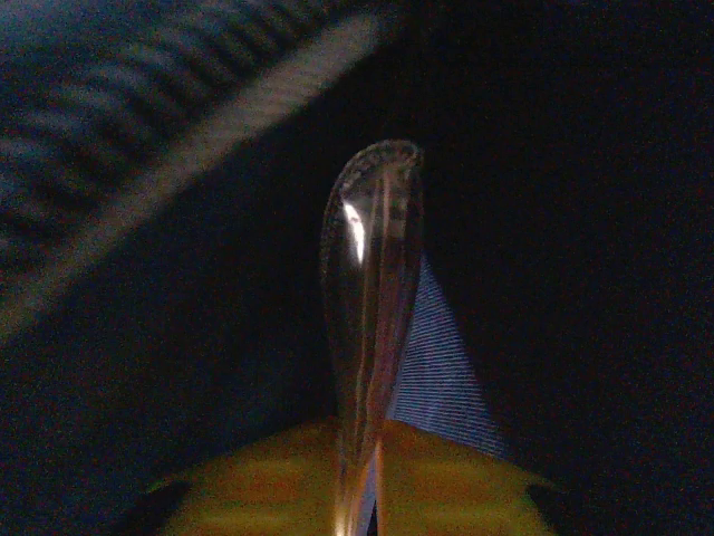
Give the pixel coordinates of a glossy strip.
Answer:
(367, 292)

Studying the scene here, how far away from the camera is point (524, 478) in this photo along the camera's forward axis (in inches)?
2.60

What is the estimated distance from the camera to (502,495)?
62 mm

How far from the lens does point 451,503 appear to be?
2.38 inches

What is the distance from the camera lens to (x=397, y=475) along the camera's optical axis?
67 millimetres

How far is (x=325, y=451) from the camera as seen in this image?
0.075 m

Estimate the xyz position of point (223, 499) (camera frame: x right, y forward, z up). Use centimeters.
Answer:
(-1.9, 6.1, -3.2)

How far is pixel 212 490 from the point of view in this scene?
0.063 meters

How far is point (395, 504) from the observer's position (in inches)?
2.37

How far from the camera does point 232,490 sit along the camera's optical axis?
0.210 feet
